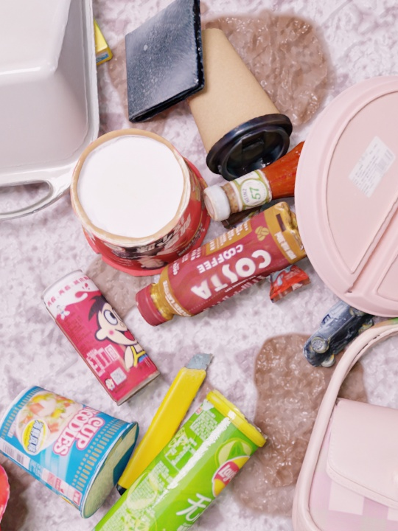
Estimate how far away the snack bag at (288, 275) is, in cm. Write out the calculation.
Edge pixels: (260, 207), (291, 291)
True size parallel to the image plane ≈ 9.0 cm
Size in pixels = √((291 - 260)² + (291 - 207)²) = 90 px
Focal length ≈ 680 px
Depth = focal length · true size / size in pixels = 680 · 9.0 / 90 = 68.0 cm
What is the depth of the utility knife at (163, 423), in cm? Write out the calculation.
Edge pixels: (199, 353), (121, 494)
True size parallel to the image plane ≈ 16.1 cm
Size in pixels = √((199 - 121)² + (494 - 353)²) = 161 px
Depth = focal length · true size / size in pixels = 680 · 16.1 / 161 = 68.0 cm
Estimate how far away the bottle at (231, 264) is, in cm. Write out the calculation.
Edge pixels: (139, 310), (298, 226)
True size parallel to the image plane ≈ 17.4 cm
Size in pixels = √((298 - 139)² + (310 - 226)²) = 180 px
Depth = focal length · true size / size in pixels = 680 · 17.4 / 180 = 65.7 cm
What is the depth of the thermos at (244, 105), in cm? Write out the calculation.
Edge pixels: (201, 32), (288, 147)
True size parallel to the image plane ≈ 14.4 cm
Size in pixels = √((288 - 201)² + (147 - 32)²) = 144 px
Depth = focal length · true size / size in pixels = 680 · 14.4 / 144 = 68.0 cm
